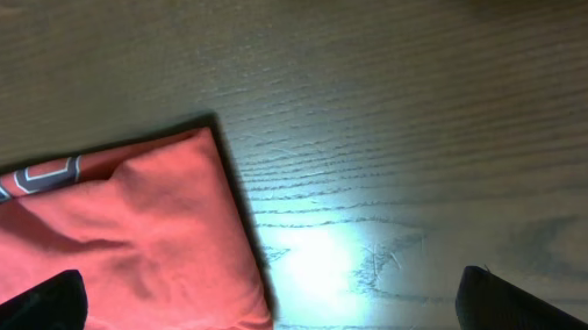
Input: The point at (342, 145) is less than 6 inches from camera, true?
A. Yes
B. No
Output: B
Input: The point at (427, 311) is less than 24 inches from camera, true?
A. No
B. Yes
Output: B
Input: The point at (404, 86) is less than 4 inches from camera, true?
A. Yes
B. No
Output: B
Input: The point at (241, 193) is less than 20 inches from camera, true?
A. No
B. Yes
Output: B
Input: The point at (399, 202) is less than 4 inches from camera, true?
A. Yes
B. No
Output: B
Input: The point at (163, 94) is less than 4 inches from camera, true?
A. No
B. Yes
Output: A
